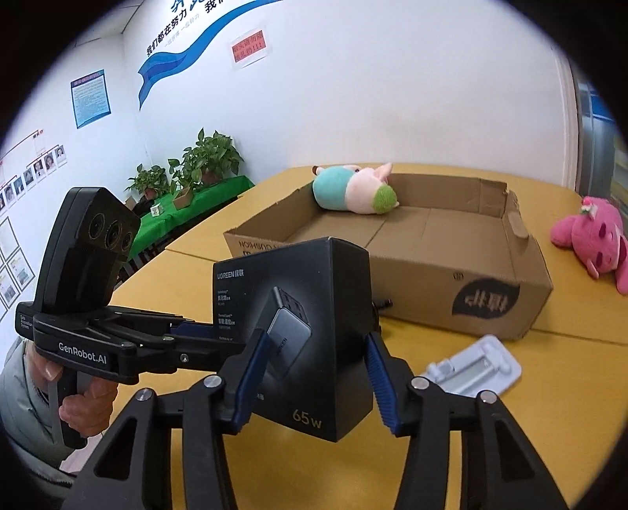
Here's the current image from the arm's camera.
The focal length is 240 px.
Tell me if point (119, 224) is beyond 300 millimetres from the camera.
no

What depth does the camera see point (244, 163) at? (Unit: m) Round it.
around 1.31 metres

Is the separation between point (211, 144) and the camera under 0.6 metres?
no

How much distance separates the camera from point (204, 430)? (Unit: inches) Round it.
around 2 inches

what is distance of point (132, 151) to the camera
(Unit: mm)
around 1625 millimetres

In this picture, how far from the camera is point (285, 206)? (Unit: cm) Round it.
around 47 centimetres

